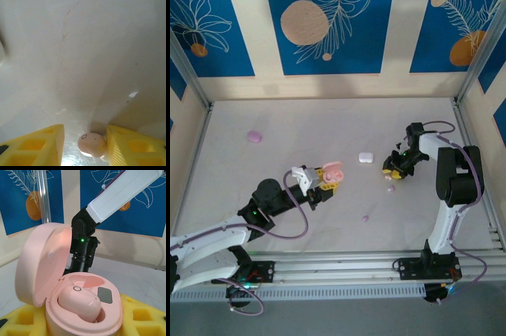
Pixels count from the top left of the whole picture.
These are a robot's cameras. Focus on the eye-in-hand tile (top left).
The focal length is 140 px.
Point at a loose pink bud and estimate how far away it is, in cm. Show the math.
Pixel: (92, 145)
Opposite edges: (78, 140), (107, 149)
Span in the image = sqrt((107 - 78)^2 + (149 - 140)^2) = 30 px
Actual span: about 2.0 cm
Depth = focal length * actual span / span in the image = 140 * 2.0 / 30 = 9.3 cm
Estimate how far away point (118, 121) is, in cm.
8.3
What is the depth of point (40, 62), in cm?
9.0
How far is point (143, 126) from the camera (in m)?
0.076
